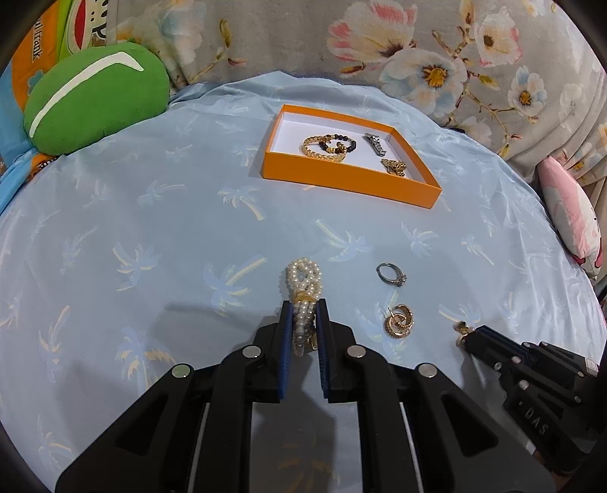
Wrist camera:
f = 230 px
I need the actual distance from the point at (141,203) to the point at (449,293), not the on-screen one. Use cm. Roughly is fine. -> About 29 cm apart.
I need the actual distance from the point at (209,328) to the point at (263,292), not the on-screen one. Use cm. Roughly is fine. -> About 4 cm apart.
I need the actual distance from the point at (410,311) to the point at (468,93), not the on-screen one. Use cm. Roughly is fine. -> About 60 cm apart.
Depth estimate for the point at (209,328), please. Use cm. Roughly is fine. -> Looks like 12 cm.
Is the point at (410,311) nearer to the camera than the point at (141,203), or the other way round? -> The point at (410,311) is closer to the camera.
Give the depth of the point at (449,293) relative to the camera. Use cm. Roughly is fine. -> Maybe 17 cm.
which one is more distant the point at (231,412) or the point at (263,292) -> Farther: the point at (263,292)
